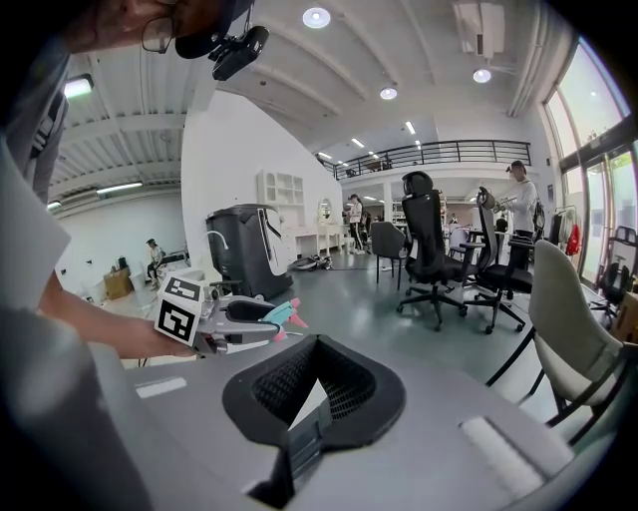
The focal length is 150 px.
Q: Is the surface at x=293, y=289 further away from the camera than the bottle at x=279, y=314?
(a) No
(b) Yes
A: (b) Yes
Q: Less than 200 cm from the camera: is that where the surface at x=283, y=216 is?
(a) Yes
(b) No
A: (b) No
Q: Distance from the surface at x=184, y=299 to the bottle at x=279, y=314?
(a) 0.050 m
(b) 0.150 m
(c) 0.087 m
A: (b) 0.150 m
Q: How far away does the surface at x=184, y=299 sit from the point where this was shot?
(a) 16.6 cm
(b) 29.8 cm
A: (a) 16.6 cm
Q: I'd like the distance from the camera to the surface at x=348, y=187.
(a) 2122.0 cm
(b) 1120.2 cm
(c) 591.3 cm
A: (c) 591.3 cm
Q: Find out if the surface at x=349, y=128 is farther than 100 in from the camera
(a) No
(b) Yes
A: (b) Yes
